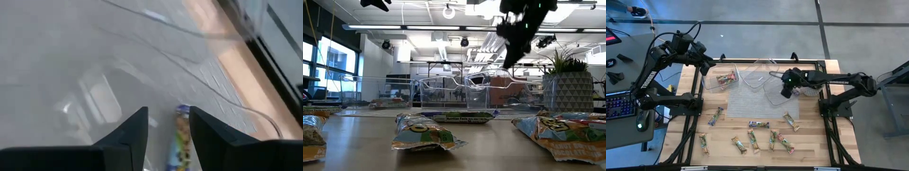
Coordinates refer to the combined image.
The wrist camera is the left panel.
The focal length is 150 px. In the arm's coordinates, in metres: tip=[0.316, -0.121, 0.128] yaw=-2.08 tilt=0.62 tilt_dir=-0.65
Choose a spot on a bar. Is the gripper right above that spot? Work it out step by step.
Bar: at (181, 138)
Spot straight below the gripper: (152, 119)
Offset right in the picture ≈ 0.046 m
Offset up in the picture ≈ -0.026 m
Picture right, in the arm's axes = (cos(yaw), sin(yaw)) = (cos(-2.08), sin(-2.08)) = (-0.487, -0.873)
Picture up, in the arm's axes = (-sin(yaw), cos(yaw)) = (0.873, -0.487)
Move = offset right × picture right + offset up × picture up = 0.046 × (-0.487, -0.873) + (-0.026) × (0.873, -0.487) = (-0.045, -0.027) m
Goal = tip + move = (0.316, -0.121) + (-0.045, -0.027) = (0.271, -0.148) m
Length of the move = √((-0.045)² + (-0.027)²) = 0.052 m
Lined up (within 0.02 m)? 0.052 ≥ 0.02, so no
